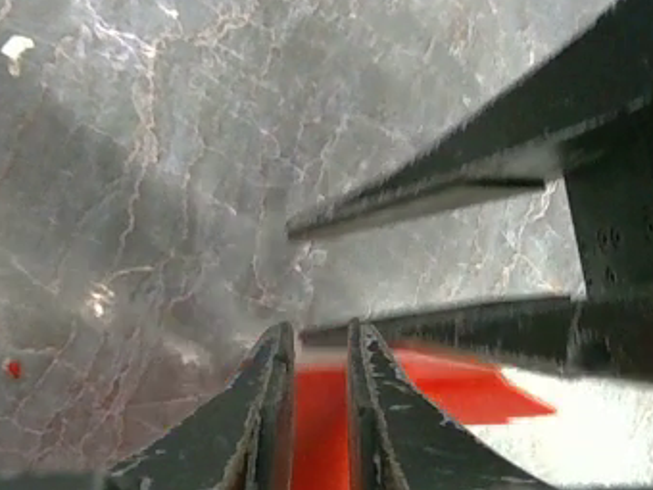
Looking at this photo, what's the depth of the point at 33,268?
Approximately 19.2 cm.

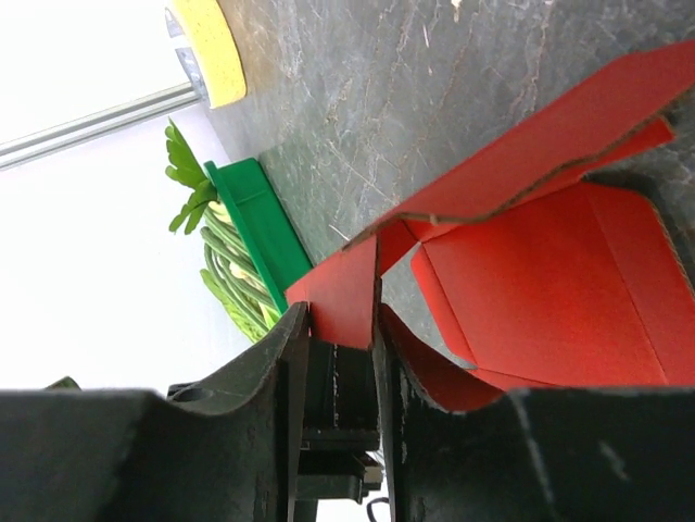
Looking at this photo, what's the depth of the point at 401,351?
Approximately 9.9 cm.

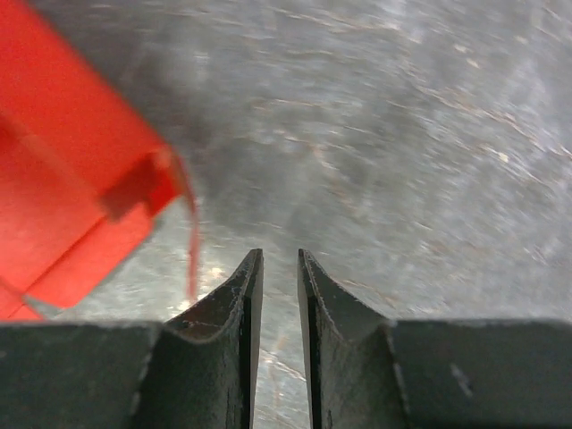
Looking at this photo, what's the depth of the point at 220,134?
Approximately 17.8 cm.

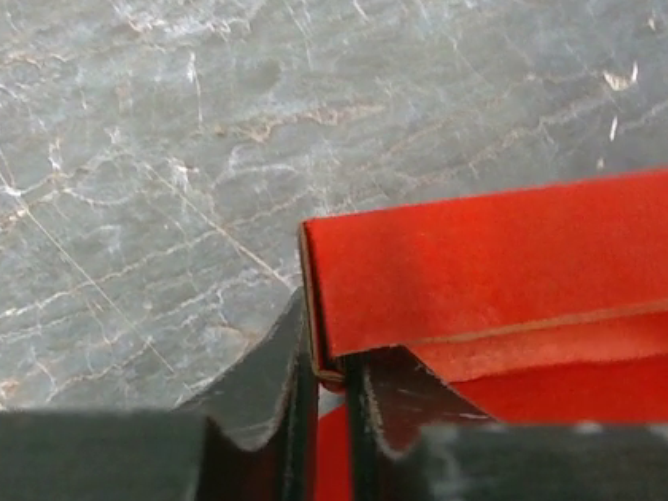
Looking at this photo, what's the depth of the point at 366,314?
Approximately 9.5 cm.

